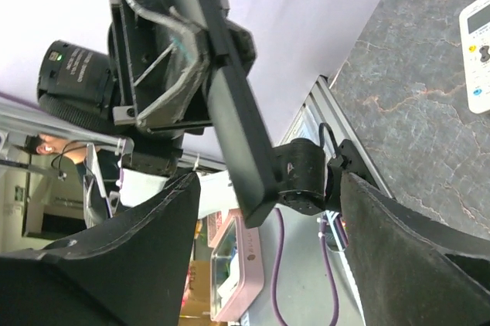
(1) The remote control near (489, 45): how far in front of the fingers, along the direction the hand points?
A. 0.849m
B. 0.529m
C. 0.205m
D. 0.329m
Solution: C
